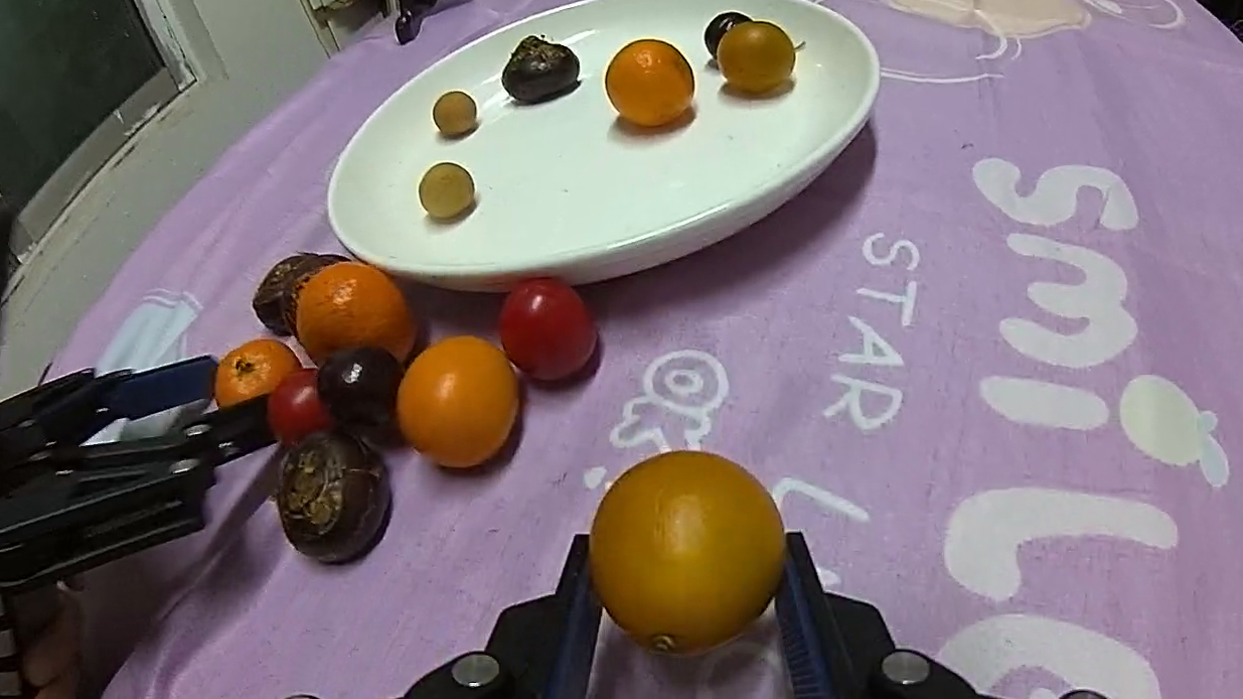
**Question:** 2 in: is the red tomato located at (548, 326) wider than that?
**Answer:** no

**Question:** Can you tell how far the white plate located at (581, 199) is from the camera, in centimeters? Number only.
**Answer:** 23.8

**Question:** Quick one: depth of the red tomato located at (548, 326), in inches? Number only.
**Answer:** 6.8

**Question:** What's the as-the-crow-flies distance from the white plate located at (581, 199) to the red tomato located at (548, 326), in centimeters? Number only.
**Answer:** 8.8

